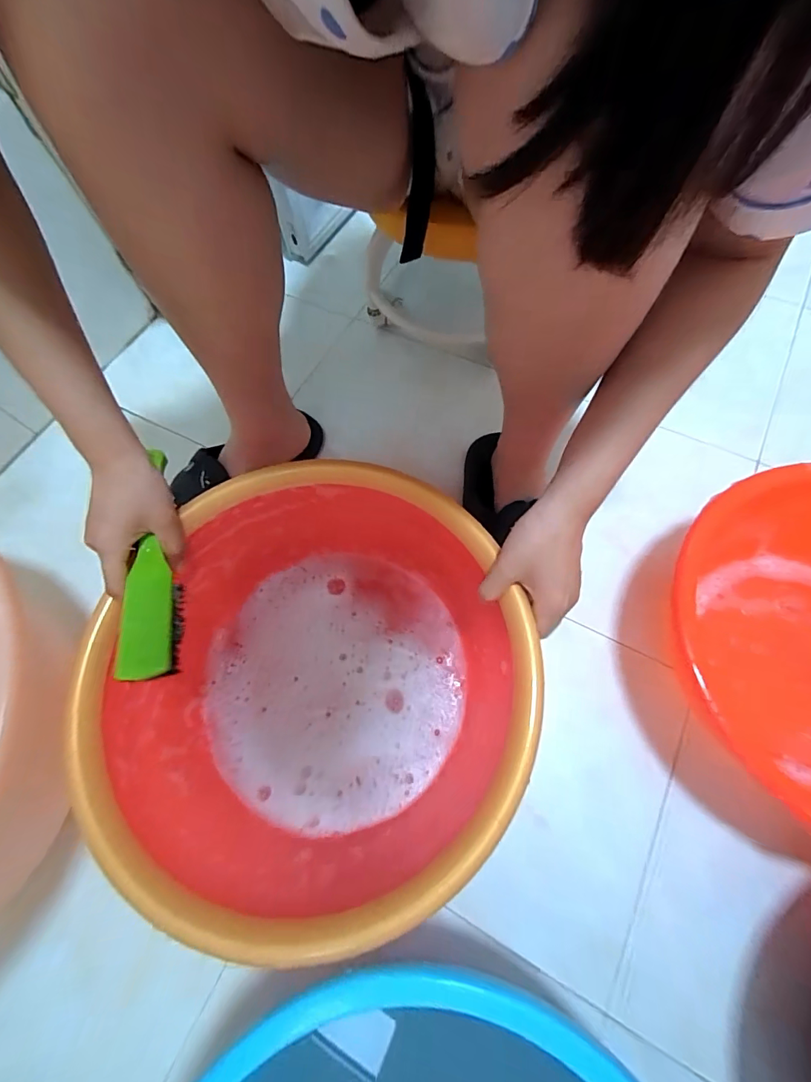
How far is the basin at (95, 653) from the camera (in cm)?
40.9
